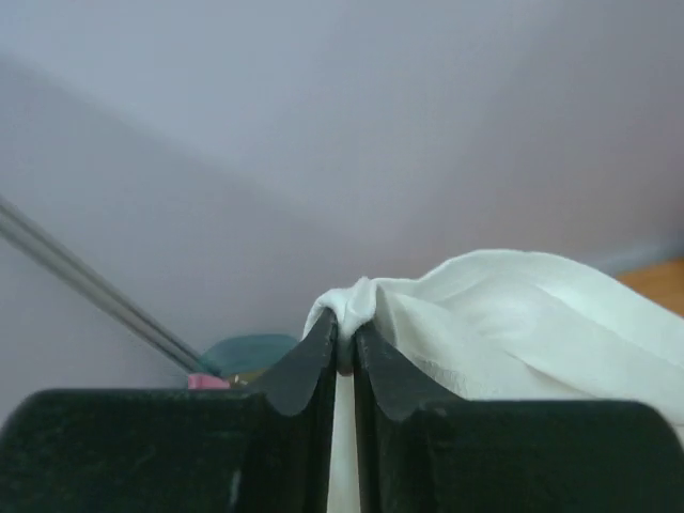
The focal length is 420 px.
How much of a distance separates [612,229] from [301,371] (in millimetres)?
702

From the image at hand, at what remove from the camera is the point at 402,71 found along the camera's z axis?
1.516ft

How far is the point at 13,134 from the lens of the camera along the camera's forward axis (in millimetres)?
493

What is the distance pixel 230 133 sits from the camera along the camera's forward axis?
0.507 metres

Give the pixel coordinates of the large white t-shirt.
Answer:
[513, 321]

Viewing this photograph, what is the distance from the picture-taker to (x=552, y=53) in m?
0.454

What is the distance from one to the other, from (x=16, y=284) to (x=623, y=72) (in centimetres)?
81.0

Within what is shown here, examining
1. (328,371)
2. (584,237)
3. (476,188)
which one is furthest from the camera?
(584,237)

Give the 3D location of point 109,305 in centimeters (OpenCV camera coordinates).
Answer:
(-39.8, 7.6, 68.6)

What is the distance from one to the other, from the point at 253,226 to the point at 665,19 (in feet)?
1.785

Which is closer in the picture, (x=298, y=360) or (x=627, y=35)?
(x=298, y=360)

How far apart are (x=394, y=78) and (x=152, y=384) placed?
65.2cm

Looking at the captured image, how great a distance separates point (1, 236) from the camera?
0.557 m

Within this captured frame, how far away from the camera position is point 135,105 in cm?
47.7

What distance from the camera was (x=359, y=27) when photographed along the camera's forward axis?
0.429 m

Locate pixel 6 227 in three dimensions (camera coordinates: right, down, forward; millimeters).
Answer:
(-464, -44, 558)

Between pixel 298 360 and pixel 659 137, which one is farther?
pixel 659 137

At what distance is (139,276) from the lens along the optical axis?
26.68 inches
